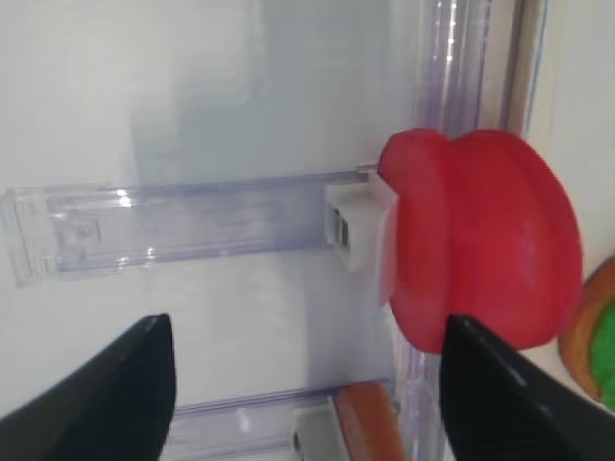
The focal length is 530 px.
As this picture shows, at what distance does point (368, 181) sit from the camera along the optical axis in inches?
8.69

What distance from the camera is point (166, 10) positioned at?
0.630ft

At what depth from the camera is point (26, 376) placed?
24.2cm

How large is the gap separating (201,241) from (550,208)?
0.453 ft

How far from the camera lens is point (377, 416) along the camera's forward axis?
0.709 feet

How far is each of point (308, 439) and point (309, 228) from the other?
0.099 metres

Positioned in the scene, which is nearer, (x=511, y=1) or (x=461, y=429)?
(x=461, y=429)

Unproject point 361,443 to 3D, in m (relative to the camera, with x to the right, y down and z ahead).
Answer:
(0.021, 0.084, 0.213)

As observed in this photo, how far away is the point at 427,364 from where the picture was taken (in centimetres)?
27.8

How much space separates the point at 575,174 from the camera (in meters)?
0.249

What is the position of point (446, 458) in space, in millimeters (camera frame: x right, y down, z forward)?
(80, 130, 311)

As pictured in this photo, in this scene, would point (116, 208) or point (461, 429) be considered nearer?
point (461, 429)

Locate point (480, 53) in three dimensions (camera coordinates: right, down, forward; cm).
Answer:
(7.1, -7.2, 21.6)

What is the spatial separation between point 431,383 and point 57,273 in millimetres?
191

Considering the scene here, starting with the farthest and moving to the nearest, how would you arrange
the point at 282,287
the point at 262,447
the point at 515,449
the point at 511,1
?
the point at 262,447
the point at 282,287
the point at 511,1
the point at 515,449

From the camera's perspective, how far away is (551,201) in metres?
0.164

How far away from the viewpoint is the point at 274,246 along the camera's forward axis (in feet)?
0.778

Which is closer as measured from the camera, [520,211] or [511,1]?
[520,211]

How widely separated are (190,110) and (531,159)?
0.126 meters

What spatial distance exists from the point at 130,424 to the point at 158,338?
18 millimetres

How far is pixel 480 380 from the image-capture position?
3.93 inches

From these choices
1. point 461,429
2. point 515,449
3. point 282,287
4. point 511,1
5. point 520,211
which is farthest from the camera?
point 282,287

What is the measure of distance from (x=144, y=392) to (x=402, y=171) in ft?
0.379
